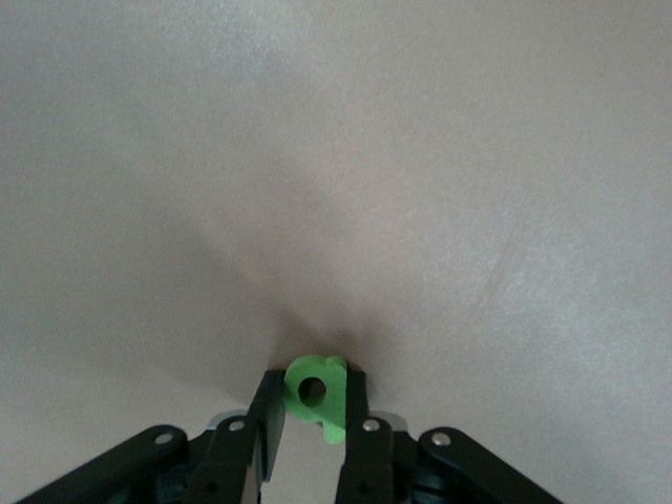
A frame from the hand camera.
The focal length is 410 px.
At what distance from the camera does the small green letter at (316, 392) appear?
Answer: It's 6.0 in away.
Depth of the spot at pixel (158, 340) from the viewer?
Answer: Maybe 6.0 in.
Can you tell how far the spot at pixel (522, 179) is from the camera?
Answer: Somewhere near 5.6 in.
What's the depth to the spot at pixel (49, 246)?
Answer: I'd say 5.7 in.
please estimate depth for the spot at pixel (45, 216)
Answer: It's 5.7 in away.
